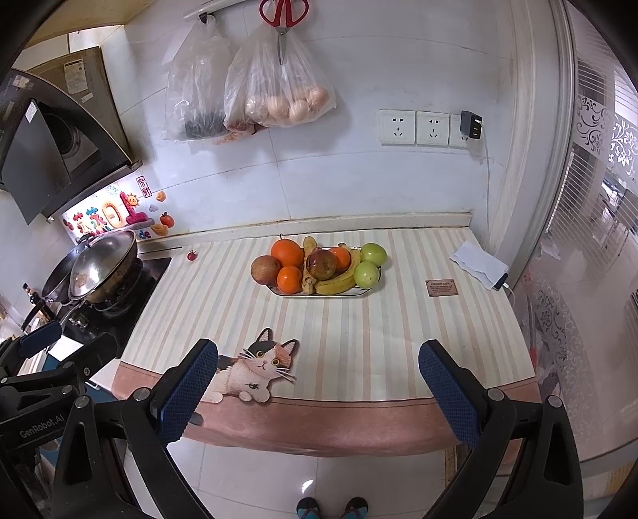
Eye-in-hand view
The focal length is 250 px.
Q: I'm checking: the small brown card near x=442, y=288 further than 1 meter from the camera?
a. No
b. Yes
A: a
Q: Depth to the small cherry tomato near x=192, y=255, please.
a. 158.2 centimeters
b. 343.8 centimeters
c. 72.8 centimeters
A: c
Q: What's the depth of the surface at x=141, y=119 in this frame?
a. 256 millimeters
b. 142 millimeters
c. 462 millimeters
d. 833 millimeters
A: c
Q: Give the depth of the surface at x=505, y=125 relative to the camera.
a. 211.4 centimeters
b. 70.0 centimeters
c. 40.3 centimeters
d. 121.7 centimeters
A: c
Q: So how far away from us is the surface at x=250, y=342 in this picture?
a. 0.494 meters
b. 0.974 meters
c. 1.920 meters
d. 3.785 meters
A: a
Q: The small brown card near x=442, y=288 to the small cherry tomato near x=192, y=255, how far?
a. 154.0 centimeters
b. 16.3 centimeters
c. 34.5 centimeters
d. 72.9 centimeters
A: d
